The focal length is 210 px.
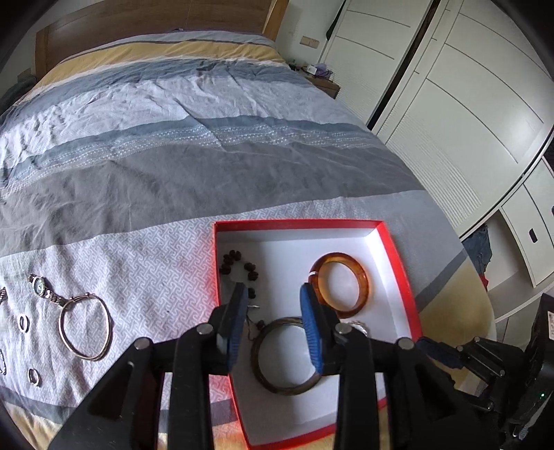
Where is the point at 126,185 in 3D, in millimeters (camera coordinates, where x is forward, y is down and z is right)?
(223, -62, -192)

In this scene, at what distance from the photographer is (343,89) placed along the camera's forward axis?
129.5 centimetres

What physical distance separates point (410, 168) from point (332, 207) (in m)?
1.088

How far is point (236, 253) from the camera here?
20.6cm

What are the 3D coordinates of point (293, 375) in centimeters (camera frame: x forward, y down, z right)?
(16.3, 13.1, 1.7)

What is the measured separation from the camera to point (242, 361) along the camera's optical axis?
0.158 metres

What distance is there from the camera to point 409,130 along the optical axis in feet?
3.135

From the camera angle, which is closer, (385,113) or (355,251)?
(355,251)

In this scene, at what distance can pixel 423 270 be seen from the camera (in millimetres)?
274

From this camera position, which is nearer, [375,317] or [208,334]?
[208,334]

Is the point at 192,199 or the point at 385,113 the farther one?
the point at 385,113

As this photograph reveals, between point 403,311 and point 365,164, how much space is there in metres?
0.314

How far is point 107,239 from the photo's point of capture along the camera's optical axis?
0.177m

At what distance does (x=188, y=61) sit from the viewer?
61.4 cm

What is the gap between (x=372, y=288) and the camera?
0.235m

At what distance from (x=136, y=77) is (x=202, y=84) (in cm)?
27.0

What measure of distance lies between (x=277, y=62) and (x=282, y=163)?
1002mm

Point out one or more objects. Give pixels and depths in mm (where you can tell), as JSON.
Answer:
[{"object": "small watch", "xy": [43, 289]}, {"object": "dark brown bangle", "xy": [287, 353]}, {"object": "red box", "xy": [398, 263], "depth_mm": 221}, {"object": "dark beaded bracelet", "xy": [239, 265]}, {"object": "amber bangle", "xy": [341, 284]}, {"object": "silver bangle", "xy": [87, 327]}]
